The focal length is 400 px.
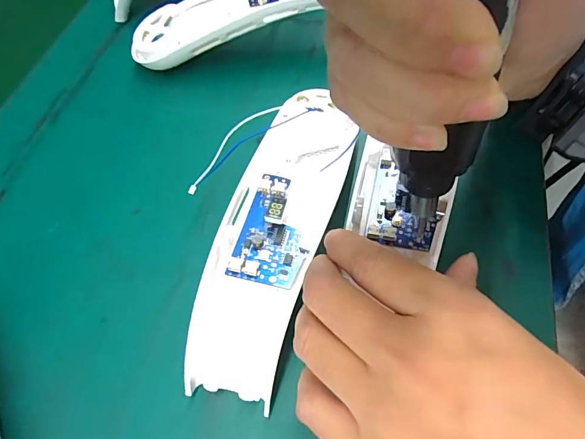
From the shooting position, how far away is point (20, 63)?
55.03 inches

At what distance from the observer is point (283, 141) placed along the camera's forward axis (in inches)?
9.06

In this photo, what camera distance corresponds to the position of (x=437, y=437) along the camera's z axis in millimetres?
109

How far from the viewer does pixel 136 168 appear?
10.94 inches

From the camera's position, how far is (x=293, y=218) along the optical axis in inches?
7.88

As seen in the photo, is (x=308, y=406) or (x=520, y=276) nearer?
(x=308, y=406)

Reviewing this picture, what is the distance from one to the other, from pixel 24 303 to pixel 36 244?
1.57 inches

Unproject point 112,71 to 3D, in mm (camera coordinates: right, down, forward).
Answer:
(-140, -116, 322)

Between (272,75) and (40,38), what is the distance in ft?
4.639

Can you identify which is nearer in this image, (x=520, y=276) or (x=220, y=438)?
(x=220, y=438)

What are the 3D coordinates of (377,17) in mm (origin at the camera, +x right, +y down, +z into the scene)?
(20, -46, 90)

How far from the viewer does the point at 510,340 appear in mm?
109

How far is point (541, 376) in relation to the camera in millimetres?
105

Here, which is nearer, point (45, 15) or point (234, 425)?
point (234, 425)

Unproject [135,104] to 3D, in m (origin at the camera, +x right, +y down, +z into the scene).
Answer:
(-0.115, -0.086, 0.305)

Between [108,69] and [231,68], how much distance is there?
0.315 feet

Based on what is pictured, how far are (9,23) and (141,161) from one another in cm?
140.8

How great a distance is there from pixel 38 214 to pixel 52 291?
0.195 feet

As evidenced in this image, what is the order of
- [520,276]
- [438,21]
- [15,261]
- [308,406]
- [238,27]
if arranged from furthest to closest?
[238,27] → [15,261] → [520,276] → [308,406] → [438,21]

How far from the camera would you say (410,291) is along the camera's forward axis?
12.7cm

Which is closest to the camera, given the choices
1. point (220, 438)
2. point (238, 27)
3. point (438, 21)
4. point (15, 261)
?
point (438, 21)

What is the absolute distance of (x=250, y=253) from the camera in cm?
19.1

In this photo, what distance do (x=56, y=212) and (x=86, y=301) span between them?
7.1 cm
